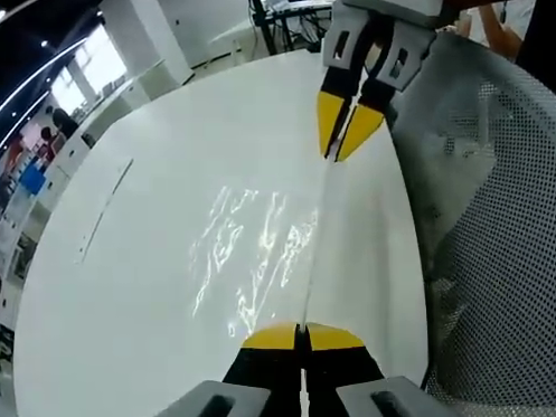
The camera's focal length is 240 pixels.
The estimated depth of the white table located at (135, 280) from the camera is 293 millimetres.
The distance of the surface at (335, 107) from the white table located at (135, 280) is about 337 millimetres.
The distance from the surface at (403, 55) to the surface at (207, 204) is 298 millimetres.
